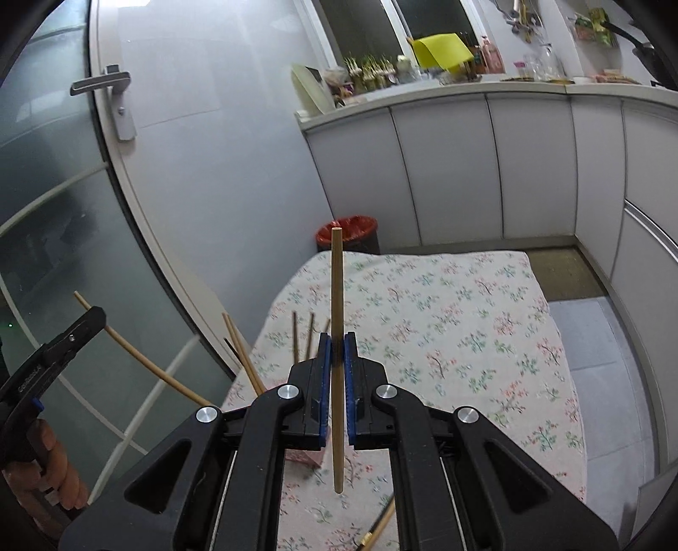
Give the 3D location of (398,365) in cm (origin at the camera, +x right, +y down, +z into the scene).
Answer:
(10.1, 15.2, 42.0)

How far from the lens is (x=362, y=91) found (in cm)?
131.5

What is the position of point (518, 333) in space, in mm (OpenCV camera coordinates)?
(316, 100, 373)

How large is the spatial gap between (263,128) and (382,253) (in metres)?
0.779

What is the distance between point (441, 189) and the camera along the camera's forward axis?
1001 millimetres

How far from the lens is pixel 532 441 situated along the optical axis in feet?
0.716

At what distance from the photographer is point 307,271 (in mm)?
715

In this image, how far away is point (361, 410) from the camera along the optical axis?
0.073 m

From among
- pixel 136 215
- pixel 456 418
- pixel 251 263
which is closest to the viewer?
pixel 456 418

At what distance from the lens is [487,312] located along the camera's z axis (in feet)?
1.444

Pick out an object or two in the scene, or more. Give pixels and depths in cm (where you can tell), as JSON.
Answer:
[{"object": "red-lined bin", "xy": [354, 231]}, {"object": "holder", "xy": [307, 457], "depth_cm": 28.8}]

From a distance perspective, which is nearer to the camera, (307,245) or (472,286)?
(472,286)

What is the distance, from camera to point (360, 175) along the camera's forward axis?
3.576 ft

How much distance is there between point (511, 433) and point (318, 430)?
0.338m

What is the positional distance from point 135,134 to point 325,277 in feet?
1.848

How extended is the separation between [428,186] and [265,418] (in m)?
1.114

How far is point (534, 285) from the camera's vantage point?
0.442 meters

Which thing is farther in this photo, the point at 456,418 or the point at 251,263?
the point at 251,263
